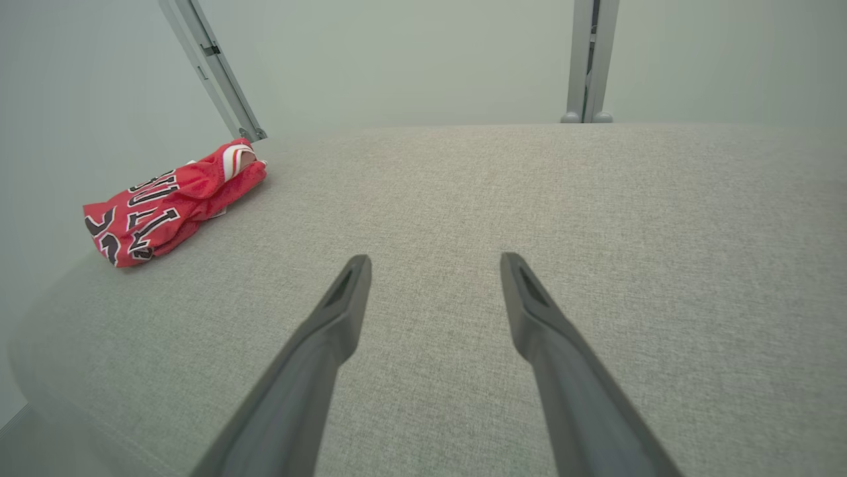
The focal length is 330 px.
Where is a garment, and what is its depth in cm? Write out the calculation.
Location: (139, 224)
Edges: (95, 242), (264, 168)
Size in pixels = √((264 - 95)² + (242 - 168)²) = 184 px
Physical size ≈ 20.1 cm
Depth = focal length · physical size / size in pixels = 330 · 20.1 / 184 = 36.0 cm
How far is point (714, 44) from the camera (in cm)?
56.5
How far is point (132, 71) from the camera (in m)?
0.724
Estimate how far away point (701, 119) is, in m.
0.649
